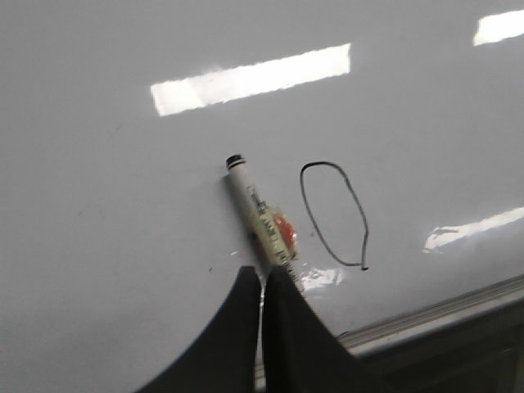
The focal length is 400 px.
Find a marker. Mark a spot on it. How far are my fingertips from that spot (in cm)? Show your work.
Where the fingertips would meet: at (260, 294), depth ~ 11.6 cm
Marker: at (266, 221), depth ~ 29.6 cm
Forward = object depth - fingertip depth = 29.6 - 11.6 = 18.0 cm
Right of the fingertips ~ 0.3 cm
Down from the fingertips ~ -0.3 cm
Total distance = sqrt(forward**2 + right**2 + down**2) = sqrt(18.0**2 + 0.3**2 + (-0.3)**2) = 18.0 cm
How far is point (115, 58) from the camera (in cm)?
33.2
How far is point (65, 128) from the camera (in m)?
0.307
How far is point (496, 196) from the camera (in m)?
0.357
